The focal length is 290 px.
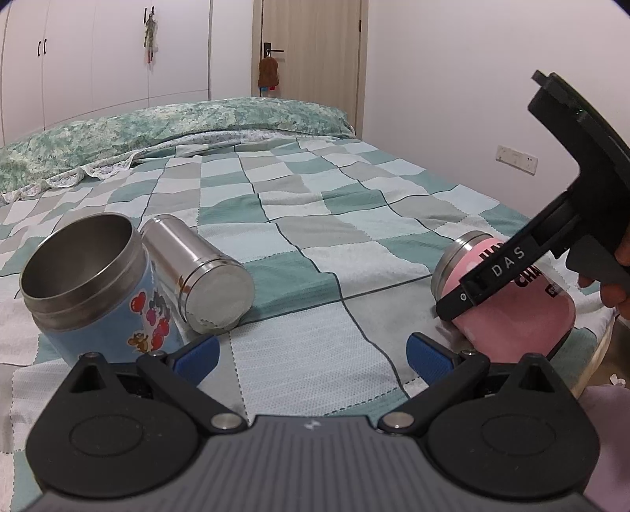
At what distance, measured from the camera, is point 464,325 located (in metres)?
0.20

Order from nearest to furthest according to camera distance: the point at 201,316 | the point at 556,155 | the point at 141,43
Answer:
the point at 201,316, the point at 556,155, the point at 141,43

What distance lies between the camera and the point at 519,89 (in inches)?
39.45

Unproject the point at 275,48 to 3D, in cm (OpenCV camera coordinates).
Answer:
(-28.8, -153.5, 170.0)

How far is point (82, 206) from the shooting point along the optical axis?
0.47 meters

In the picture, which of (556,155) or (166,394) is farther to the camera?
(556,155)

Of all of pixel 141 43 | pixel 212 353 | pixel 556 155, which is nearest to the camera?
pixel 212 353

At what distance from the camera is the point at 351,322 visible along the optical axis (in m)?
0.24

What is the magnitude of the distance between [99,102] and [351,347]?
7.309ft

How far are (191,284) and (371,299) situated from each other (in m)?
0.16

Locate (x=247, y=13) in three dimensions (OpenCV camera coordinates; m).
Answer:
(-0.479, -1.745, 1.471)

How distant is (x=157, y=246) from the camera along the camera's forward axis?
0.24 meters

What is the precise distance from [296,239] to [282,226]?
0.04 meters

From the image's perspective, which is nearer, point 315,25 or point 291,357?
point 291,357

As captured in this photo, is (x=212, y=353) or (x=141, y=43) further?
(x=141, y=43)

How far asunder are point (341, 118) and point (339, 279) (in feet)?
3.32

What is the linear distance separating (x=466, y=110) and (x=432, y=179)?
1207 mm

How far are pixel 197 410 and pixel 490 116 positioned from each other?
1.71 m

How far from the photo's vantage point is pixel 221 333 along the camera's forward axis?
0.742 ft

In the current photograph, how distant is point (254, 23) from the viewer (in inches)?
60.38

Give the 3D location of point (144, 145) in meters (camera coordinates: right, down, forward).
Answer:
(-0.527, -0.358, 0.746)

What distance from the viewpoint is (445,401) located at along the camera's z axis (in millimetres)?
67

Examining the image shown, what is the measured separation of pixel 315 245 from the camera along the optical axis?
1.142 feet
